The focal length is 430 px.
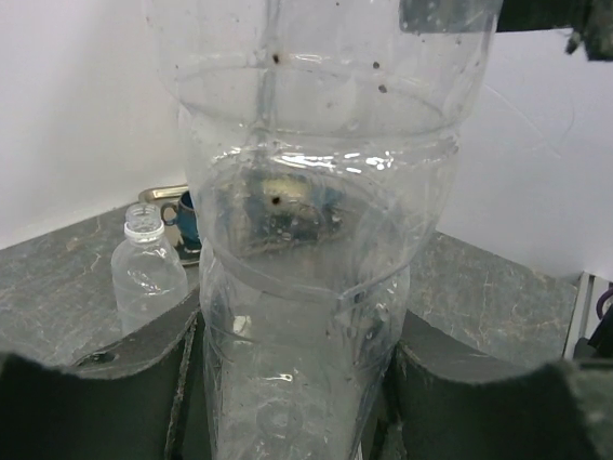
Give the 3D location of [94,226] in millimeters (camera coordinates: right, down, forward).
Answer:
(-349, -5, 686)

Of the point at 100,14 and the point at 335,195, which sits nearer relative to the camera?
the point at 335,195

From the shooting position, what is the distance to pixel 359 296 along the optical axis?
0.09m

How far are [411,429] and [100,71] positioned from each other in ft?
2.43

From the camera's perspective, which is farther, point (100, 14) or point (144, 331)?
point (100, 14)

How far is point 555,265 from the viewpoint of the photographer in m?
0.77

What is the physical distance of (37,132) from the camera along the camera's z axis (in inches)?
24.29

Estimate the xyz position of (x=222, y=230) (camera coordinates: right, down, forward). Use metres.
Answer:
(-0.016, 0.000, 0.081)

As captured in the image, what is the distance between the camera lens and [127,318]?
1.211 feet

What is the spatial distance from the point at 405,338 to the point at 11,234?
0.72 meters

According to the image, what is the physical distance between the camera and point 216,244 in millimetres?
83

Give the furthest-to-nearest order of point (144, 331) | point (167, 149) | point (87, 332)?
point (167, 149)
point (87, 332)
point (144, 331)

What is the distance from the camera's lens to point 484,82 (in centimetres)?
71.0

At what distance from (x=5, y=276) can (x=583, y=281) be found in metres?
0.89

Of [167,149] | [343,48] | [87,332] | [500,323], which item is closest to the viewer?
[343,48]

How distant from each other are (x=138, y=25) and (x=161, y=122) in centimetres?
17.4

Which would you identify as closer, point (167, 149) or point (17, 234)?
point (17, 234)

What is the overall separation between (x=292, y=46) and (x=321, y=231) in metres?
0.03

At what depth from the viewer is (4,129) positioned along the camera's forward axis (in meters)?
0.58

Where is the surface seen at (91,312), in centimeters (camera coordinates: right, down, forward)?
(-26.9, 10.3, 52.1)

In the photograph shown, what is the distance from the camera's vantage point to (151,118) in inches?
30.47

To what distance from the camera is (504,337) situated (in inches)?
22.79

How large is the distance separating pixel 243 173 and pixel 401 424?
5.6 centimetres
